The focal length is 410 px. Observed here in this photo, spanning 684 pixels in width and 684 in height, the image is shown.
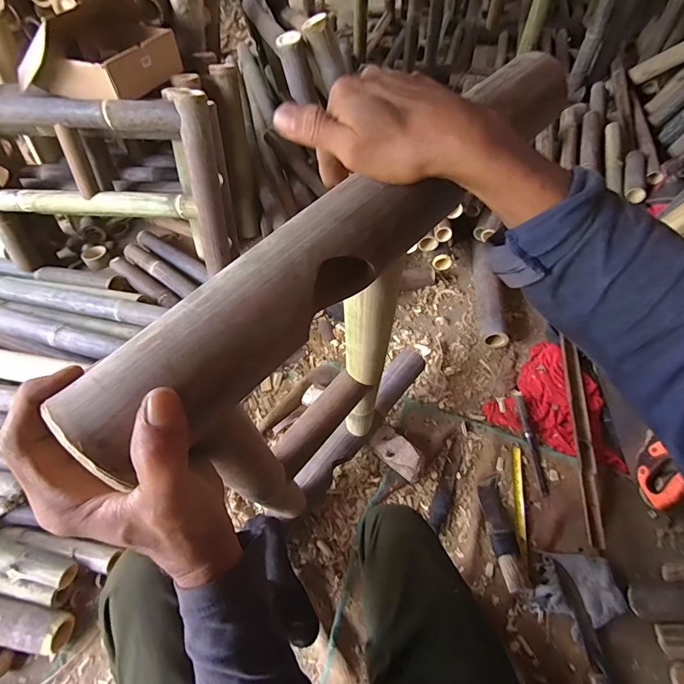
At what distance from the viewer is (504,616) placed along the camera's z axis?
0.778m

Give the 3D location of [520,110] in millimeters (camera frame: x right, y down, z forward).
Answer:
(160, -208, 366)

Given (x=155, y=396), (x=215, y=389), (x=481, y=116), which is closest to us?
(x=155, y=396)

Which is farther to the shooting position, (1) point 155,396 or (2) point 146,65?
(2) point 146,65

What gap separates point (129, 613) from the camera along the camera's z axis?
0.361m

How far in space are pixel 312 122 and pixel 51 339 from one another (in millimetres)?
1074

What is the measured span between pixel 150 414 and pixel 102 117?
1033 millimetres

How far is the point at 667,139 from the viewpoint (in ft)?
4.699

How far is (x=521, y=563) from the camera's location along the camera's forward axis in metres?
0.806

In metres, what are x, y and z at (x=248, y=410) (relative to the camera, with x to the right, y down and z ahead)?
(-0.239, 0.174, 1.036)

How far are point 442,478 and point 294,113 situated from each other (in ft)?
2.741

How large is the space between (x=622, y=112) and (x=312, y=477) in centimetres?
169.6

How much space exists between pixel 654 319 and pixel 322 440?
42.9cm

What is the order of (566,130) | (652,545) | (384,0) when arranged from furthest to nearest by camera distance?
(384,0) → (566,130) → (652,545)

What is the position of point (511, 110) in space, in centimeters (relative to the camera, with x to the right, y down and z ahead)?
(14.9, -20.4, 35.8)

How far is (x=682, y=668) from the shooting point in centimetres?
69.4

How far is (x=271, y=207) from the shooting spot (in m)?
1.305

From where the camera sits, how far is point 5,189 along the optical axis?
1.104m

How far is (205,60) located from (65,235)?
0.788 meters

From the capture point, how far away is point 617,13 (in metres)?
1.648

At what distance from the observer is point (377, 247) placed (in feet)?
0.940

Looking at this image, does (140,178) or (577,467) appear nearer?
(577,467)

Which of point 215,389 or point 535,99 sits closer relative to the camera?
point 215,389
